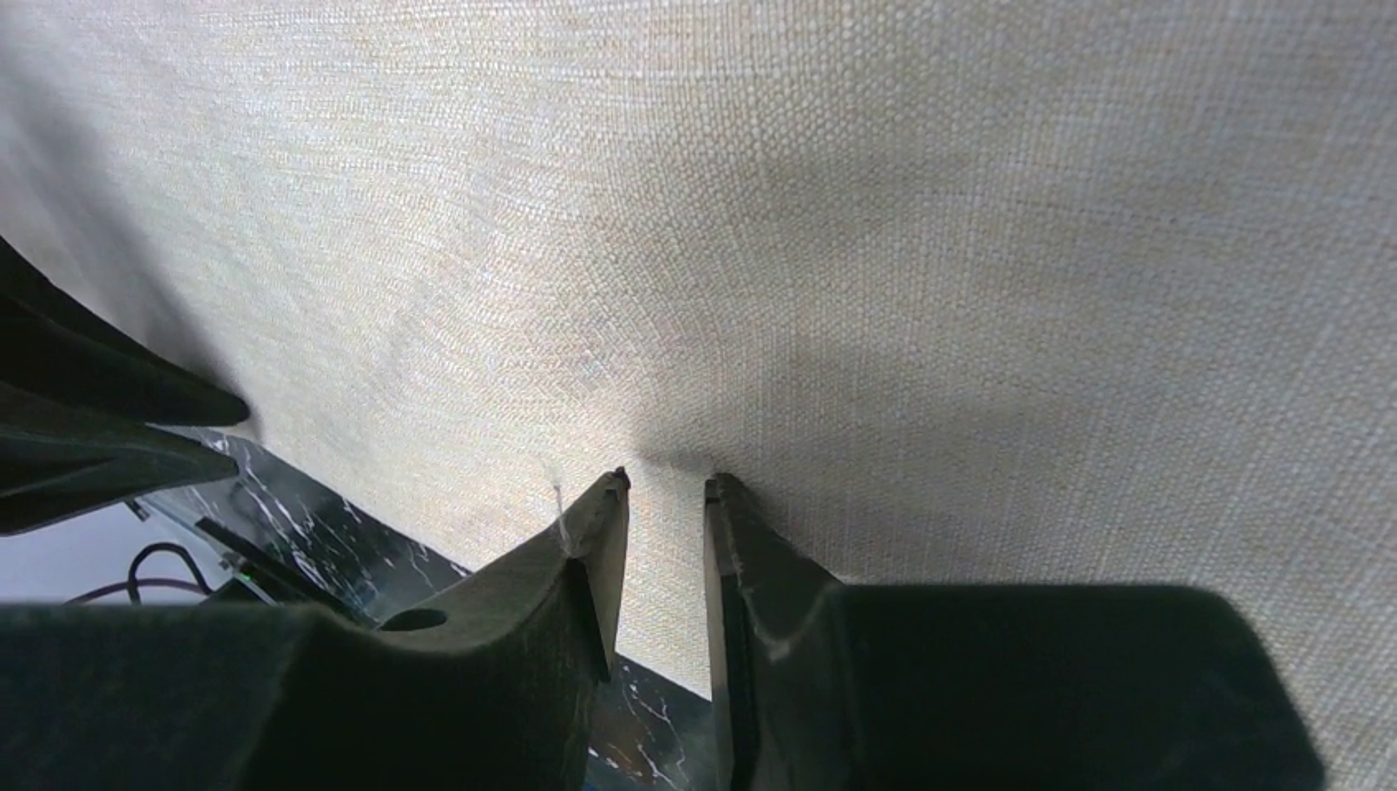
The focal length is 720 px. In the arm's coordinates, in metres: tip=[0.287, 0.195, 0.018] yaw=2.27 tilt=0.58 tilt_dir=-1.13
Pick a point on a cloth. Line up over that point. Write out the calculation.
Cloth: at (857, 231)
Where the gripper would land: (678, 469)
Offset right in the image ~ 0.031 m
Offset up in the image ~ 0.064 m
Image right, in the arm's axes = (cos(yaw), sin(yaw)) = (cos(2.27), sin(2.27)) = (-0.644, 0.765)
Image up, in the arm's axes = (-sin(yaw), cos(yaw)) = (-0.765, -0.644)
Move = offset right * image right + offset up * image up = 0.031 * (-0.644, 0.765) + 0.064 * (-0.765, -0.644) = (-0.069, -0.018) m
Target = tip + move = (0.287, 0.195) + (-0.069, -0.018) = (0.218, 0.177) m
Length of the move = sqrt((-0.069)**2 + (-0.018)**2) = 0.071 m
Lined up before the move (within 0.02 m)? 0.071 >= 0.02, so no
